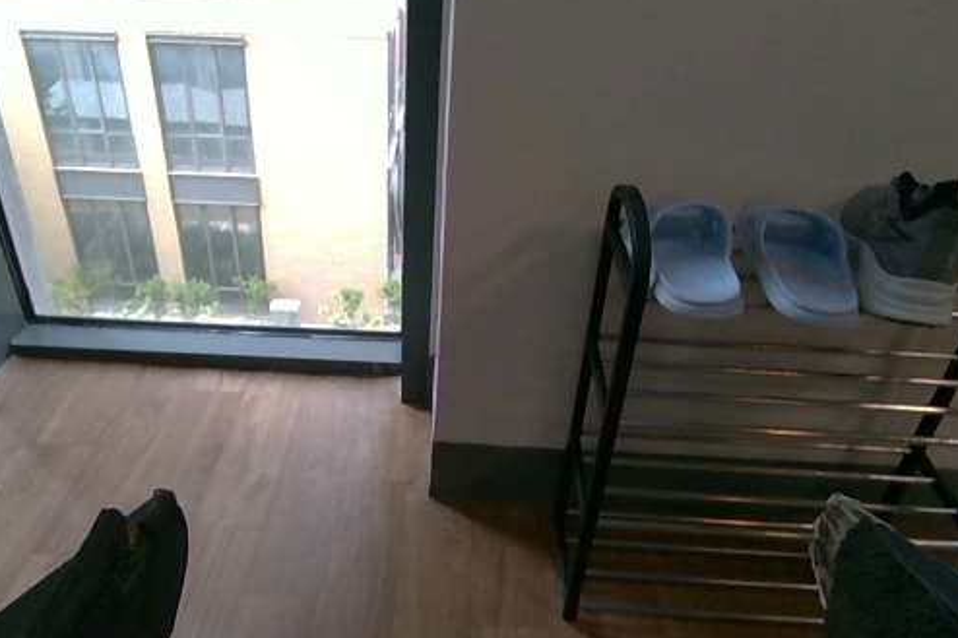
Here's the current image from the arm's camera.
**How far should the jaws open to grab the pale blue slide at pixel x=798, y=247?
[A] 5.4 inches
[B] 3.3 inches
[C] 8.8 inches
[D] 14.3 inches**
B

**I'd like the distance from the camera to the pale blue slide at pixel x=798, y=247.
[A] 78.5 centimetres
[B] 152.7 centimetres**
A

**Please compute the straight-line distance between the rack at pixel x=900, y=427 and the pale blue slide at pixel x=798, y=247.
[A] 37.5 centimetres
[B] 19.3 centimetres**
A

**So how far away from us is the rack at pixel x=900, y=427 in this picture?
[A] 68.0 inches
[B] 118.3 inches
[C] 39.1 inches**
C

